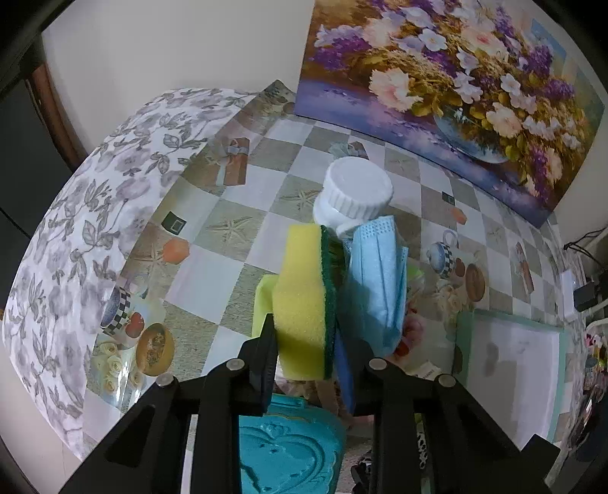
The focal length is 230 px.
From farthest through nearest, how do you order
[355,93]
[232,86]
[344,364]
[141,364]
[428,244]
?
[232,86] > [355,93] > [428,244] > [141,364] > [344,364]

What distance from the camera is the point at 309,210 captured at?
26.4 centimetres

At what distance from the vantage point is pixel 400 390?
0.06 meters

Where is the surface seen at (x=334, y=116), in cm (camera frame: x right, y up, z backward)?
(5.3, 24.3, -33.6)

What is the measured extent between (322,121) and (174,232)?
0.980 feet

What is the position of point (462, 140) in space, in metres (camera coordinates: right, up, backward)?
(0.269, 0.205, -0.287)

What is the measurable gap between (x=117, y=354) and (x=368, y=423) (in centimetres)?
25.1

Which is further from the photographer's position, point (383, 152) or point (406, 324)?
point (383, 152)

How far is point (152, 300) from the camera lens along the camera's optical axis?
19.3 cm

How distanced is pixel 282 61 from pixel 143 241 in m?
0.42

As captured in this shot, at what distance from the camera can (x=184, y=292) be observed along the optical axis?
0.20m

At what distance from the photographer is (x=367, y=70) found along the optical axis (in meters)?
0.26

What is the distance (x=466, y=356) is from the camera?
18.0cm

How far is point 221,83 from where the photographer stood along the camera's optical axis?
39.1 centimetres

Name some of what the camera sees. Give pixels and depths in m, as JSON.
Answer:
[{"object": "yellow sponge", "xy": [304, 304], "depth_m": 0.106}]

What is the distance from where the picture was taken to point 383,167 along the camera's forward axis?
310 mm

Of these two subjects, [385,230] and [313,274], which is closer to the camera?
[313,274]

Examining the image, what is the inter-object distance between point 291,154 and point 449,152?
27.3 centimetres
